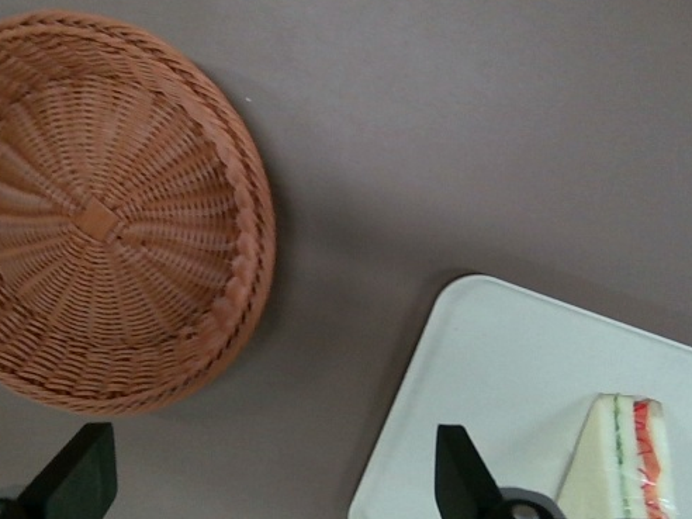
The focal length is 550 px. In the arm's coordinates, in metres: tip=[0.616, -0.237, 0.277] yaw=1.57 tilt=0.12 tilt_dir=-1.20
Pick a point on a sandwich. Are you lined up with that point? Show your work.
Sandwich: at (626, 467)
Spot straight below the gripper: (340, 251)
Gap right in the image ≈ 0.215 m
Gap up in the image ≈ -0.154 m
Image right, in the arm's axes = (cos(yaw), sin(yaw)) = (cos(1.57), sin(1.57)) = (0.001, 1.000)
Image up, in the arm's axes = (-sin(yaw), cos(yaw)) = (-1.000, 0.001)
Move = gap right × image right + gap up × image up = 0.215 × (0.001, 1.000) + (-0.154) × (-1.000, 0.001) = (0.154, 0.215) m
Target = tip + move = (0.616, -0.237) + (0.154, 0.215) = (0.770, -0.022) m
Distance to move = √(0.154² + 0.215²) = 0.264 m
Lined up (within 0.02 m)? 0.264 ≥ 0.02, so no
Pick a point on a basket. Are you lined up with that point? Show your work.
Basket: at (78, 211)
Spot straight below the gripper: (340, 251)
Gap right in the image ≈ -0.208 m
Gap up in the image ≈ 0.032 m
Image right, in the arm's axes = (cos(yaw), sin(yaw)) = (cos(1.57), sin(1.57)) = (0.001, 1.000)
Image up, in the arm's axes = (-sin(yaw), cos(yaw)) = (-1.000, 0.001)
Move = gap right × image right + gap up × image up = -0.208 × (0.001, 1.000) + 0.032 × (-1.000, 0.001) = (-0.032, -0.208) m
Target = tip + move = (0.616, -0.237) + (-0.032, -0.208) = (0.584, -0.445) m
Distance to move = √((-0.032)² + (-0.208)²) = 0.210 m
Lined up (within 0.02 m)? 0.210 ≥ 0.02, so no
